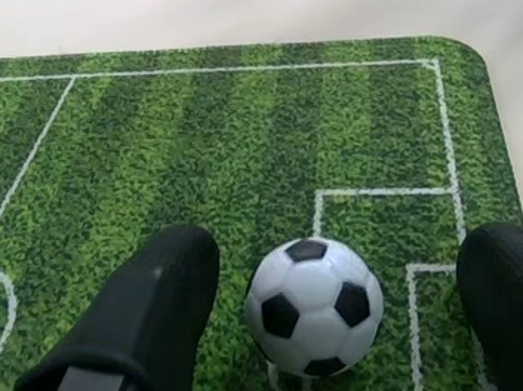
What's the distance from my viewpoint to the soccer ball?
approx. 3.7 in

Width across the soccer ball, please.
approx. 0.9 in

